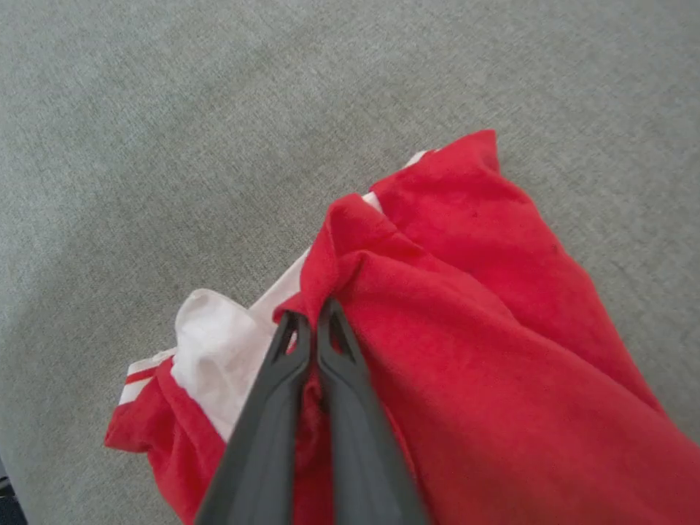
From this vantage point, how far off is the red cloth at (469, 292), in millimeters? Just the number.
113
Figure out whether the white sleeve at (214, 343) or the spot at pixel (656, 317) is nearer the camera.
white sleeve at (214, 343)
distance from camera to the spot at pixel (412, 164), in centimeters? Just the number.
14.4
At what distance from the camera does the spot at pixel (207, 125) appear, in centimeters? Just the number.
16.6
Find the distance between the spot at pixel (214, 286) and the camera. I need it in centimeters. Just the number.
14.8
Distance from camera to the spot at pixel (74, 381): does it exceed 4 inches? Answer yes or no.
Yes
